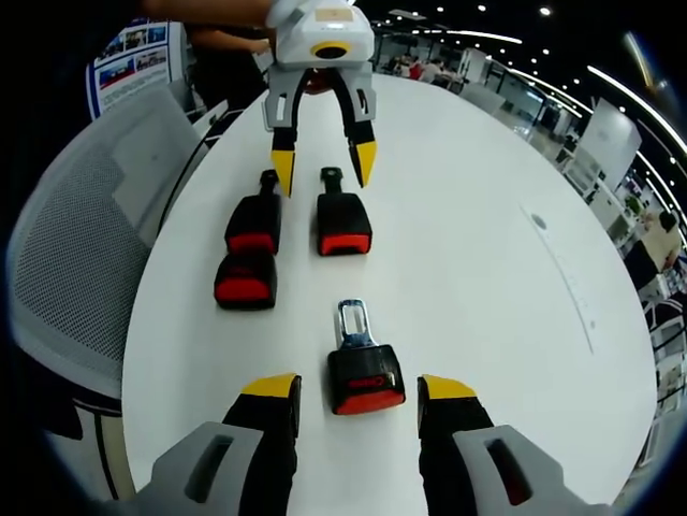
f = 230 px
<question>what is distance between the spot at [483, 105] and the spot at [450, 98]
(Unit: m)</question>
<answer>0.345 metres</answer>
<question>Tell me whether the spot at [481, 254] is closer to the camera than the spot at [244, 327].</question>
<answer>no</answer>
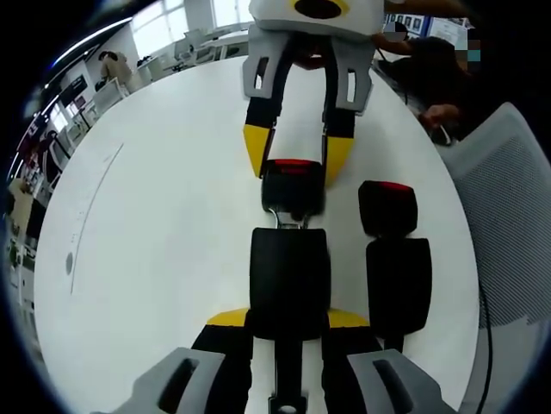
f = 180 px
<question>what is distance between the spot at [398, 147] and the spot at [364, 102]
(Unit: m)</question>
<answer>0.132 metres</answer>
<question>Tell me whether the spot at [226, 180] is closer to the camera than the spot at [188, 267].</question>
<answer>no</answer>
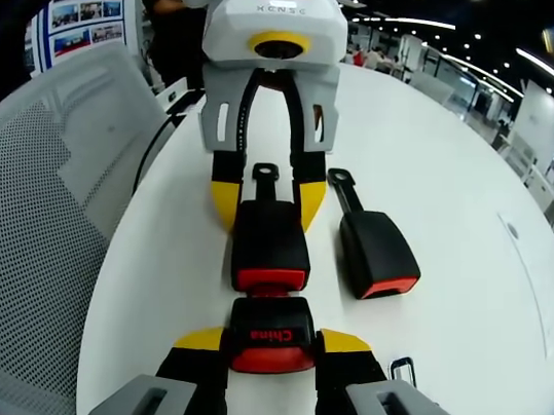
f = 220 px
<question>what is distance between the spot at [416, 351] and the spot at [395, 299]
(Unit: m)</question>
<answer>0.053 metres</answer>
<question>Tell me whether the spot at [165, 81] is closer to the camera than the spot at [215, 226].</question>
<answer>no</answer>
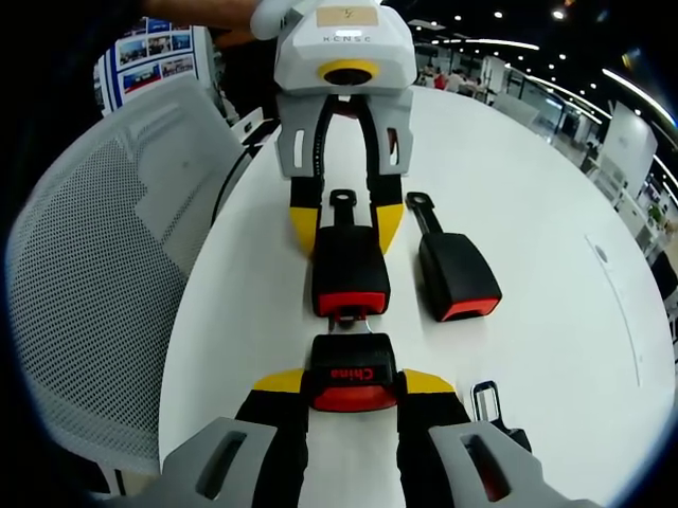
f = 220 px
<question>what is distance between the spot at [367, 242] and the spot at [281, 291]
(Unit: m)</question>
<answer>0.079 metres</answer>
